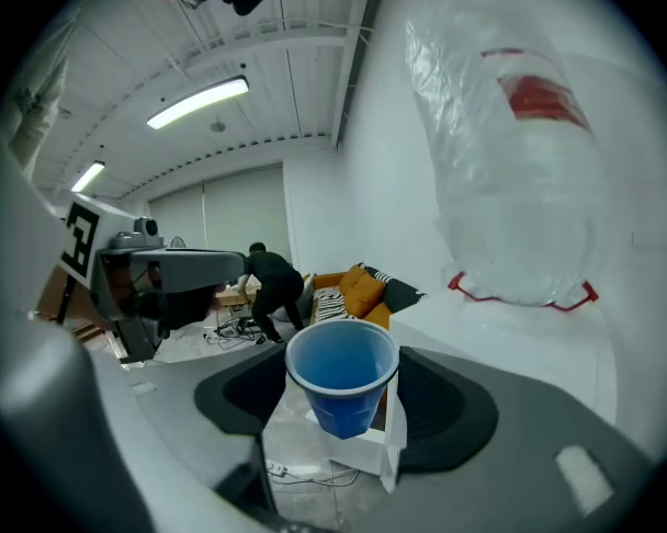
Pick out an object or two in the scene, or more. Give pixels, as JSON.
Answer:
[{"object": "blue cup", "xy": [342, 373]}]

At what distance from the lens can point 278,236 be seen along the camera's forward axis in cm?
279.6

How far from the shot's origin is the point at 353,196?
2066mm

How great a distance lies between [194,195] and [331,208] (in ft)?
8.98

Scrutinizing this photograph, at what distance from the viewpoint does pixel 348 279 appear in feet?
5.93

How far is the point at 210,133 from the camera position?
1699 millimetres

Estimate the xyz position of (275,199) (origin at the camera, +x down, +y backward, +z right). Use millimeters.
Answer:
(-1170, -2707, -1012)

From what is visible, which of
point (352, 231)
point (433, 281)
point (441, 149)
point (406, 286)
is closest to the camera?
point (441, 149)

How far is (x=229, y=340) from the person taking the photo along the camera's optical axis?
158.4cm

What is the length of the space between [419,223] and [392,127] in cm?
67.0

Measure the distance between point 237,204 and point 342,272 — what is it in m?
2.27

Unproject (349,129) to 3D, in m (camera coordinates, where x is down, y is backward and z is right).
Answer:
(-1.806, -1.812, 0.188)

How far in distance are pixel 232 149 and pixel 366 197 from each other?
2.63 meters

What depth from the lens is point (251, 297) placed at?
6.382 ft

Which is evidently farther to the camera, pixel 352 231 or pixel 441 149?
pixel 352 231

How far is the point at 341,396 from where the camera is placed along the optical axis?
0.214 feet

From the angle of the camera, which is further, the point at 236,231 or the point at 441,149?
the point at 236,231

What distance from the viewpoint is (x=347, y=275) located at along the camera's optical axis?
6.312 feet
